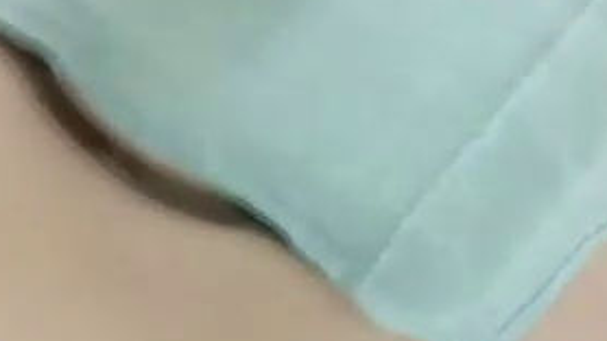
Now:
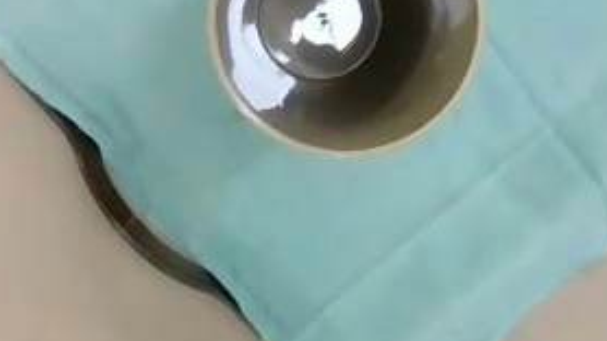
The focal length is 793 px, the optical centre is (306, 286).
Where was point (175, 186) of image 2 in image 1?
[170, 93]
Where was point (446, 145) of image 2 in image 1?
out of view
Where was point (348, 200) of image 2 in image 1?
[407, 69]
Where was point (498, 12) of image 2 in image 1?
out of view
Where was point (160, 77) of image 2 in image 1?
out of view
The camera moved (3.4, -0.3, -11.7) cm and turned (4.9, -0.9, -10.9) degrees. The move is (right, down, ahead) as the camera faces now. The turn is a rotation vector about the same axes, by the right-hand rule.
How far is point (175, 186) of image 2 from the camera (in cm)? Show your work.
Match in image 1: (170, 93)
Lens distortion: too large to triangulate
Depth by eye ≈ 40.8 cm
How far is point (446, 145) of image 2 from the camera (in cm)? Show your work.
Match in image 1: out of view, so can't triangulate
Depth by eye ≈ 41.2 cm
